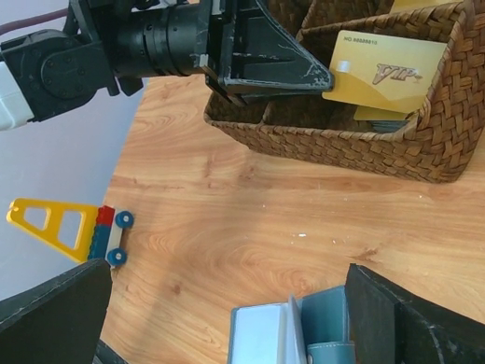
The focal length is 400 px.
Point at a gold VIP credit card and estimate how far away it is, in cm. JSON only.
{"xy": [384, 65], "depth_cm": 28.9}
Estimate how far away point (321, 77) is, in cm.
30.2
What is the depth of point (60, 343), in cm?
10.8
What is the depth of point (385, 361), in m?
0.106
